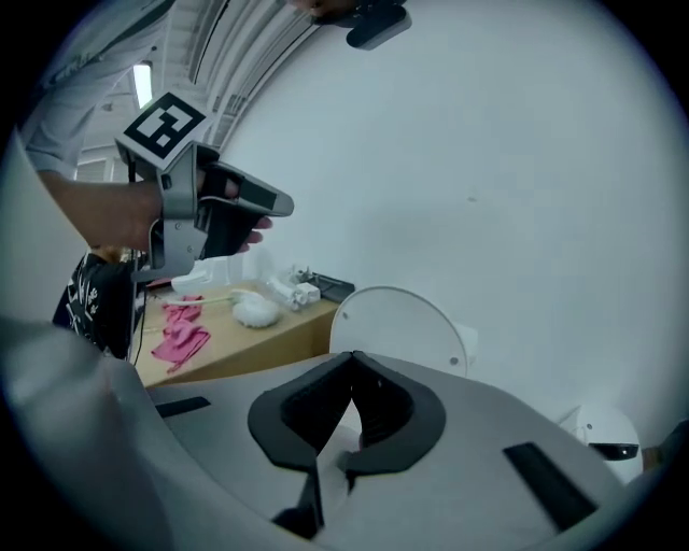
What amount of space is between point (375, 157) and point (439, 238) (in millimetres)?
374

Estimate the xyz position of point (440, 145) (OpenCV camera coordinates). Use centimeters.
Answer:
(27.8, -39.0, 37.4)

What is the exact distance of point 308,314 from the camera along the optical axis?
1.818 feet

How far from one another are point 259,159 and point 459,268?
5.195 ft

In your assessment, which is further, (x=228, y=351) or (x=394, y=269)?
(x=394, y=269)

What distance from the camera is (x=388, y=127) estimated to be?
457mm

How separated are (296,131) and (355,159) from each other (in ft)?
1.832

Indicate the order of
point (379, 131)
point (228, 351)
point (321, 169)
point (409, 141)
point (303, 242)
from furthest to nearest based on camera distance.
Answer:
point (303, 242), point (321, 169), point (379, 131), point (409, 141), point (228, 351)

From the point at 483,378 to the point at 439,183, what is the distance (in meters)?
0.636

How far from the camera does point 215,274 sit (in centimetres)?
150.5

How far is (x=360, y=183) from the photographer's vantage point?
0.581 metres

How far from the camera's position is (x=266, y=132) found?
996 millimetres

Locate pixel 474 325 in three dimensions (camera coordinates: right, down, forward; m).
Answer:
(0.377, 0.151, 0.407)

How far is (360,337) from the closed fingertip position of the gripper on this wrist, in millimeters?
323

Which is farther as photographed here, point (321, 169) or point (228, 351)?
point (321, 169)

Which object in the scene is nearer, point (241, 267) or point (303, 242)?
point (303, 242)

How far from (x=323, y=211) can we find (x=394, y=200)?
35.4 centimetres

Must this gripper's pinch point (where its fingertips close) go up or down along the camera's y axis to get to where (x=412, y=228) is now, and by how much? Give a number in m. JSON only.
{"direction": "up", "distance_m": 0.202}

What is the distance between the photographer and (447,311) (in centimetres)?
45.7

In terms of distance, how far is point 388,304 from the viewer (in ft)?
1.135

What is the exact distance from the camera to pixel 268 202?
0.158 meters

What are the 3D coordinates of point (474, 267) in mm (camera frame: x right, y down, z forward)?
(352, -22, 390)

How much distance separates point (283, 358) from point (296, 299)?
0.730 feet

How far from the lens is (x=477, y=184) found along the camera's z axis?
0.342 m

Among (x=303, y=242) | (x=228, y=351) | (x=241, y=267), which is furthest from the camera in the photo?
(x=241, y=267)

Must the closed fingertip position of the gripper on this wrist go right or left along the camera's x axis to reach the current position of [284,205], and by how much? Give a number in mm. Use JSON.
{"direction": "left", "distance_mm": 69}

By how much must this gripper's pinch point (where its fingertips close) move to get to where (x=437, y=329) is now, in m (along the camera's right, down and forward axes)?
(0.176, 0.051, 0.172)
